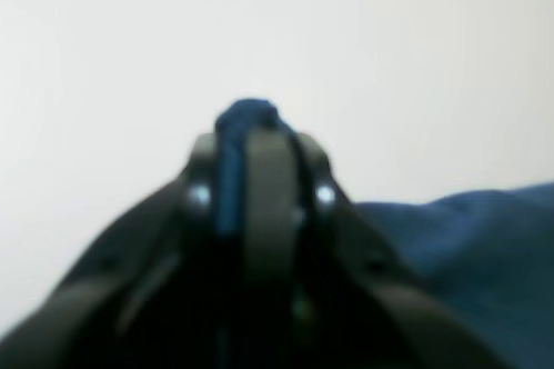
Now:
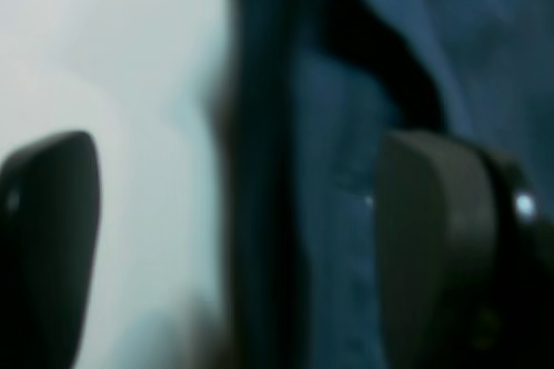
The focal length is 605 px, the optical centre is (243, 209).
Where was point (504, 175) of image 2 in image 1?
on the gripper
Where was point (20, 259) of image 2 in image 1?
on the gripper
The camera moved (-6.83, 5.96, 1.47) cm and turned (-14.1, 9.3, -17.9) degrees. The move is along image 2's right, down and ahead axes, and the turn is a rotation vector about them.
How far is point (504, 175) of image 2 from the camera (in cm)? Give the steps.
Same point in image 1: it moves with the camera, so can't triangulate
Depth by eye ≈ 8.3 cm
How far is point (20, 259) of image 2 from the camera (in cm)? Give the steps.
Same point in image 1: it moves with the camera, so can't triangulate
Depth by eye ≈ 8.0 cm
